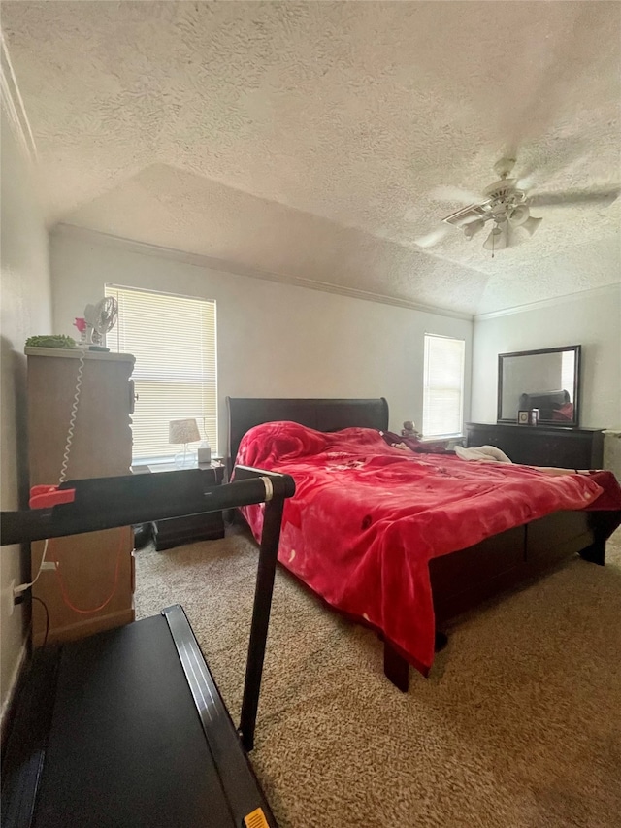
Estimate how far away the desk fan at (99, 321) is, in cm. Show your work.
Opposite edges: (103, 297), (103, 347)
Real size ≈ 29.4 cm
Size in pixels = 347 − 297 = 50 px
Focal length ≈ 340 px
Distance from the camera = focal length × real size ÷ size in pixels = 340 × 29.4 ÷ 50 = 199.9 cm
